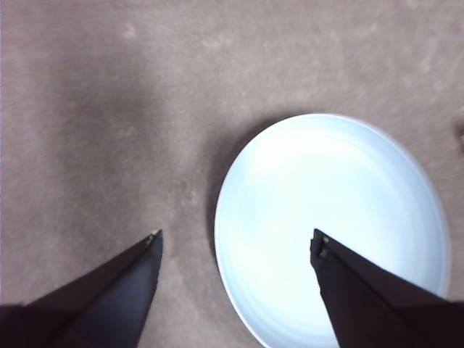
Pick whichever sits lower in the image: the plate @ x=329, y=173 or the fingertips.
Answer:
the fingertips
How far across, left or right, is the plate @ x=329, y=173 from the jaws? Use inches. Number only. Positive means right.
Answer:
3.2
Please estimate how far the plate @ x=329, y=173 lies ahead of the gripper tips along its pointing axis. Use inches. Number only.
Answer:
6.3
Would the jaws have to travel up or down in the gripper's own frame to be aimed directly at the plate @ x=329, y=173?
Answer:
down
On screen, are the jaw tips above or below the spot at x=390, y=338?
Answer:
above
